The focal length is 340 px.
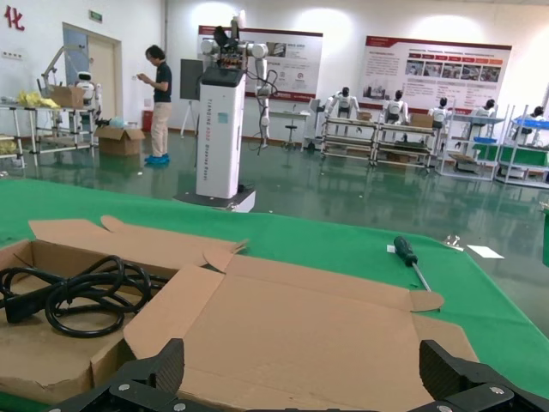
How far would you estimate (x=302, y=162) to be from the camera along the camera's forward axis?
5.668 metres

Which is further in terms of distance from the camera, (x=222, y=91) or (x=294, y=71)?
(x=294, y=71)

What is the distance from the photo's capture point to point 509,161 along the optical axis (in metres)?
5.263

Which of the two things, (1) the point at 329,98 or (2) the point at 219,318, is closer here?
(2) the point at 219,318

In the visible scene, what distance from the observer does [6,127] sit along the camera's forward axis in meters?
4.143

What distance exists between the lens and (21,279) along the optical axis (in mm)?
456

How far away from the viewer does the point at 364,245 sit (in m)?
0.700

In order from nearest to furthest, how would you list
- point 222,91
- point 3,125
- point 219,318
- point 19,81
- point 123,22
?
point 219,318 < point 222,91 < point 3,125 < point 19,81 < point 123,22

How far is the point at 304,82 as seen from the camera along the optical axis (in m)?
6.623

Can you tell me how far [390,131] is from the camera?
6394 mm

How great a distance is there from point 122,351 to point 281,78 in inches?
273.00

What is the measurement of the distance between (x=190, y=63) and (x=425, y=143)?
476.9 centimetres

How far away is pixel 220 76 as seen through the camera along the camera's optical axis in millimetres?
2442

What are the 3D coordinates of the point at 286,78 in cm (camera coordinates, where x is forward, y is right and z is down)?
(666.2, 20.9, -257.1)

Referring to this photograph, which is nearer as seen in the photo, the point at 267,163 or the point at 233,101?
the point at 233,101

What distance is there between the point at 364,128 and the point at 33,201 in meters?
6.341

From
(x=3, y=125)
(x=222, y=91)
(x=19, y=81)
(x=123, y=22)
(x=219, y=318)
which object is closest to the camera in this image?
(x=219, y=318)

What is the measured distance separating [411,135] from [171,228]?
21.065 feet

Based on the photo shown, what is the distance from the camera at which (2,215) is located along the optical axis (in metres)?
0.666

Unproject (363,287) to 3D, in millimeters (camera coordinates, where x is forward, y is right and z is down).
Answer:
(431, 111, 102)

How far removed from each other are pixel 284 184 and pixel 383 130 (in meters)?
3.043

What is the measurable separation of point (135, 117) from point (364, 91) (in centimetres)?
453.1

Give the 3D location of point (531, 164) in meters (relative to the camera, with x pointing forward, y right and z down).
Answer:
(5.086, 3.904, -0.669)
